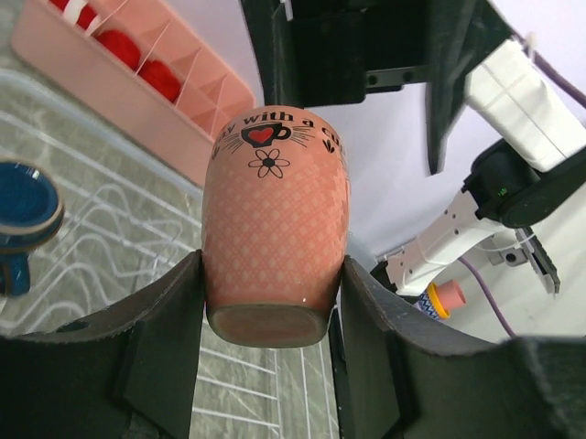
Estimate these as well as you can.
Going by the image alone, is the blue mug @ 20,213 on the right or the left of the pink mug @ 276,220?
left
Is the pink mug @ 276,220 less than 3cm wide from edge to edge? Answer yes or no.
No
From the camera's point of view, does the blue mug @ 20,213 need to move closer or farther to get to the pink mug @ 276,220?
closer
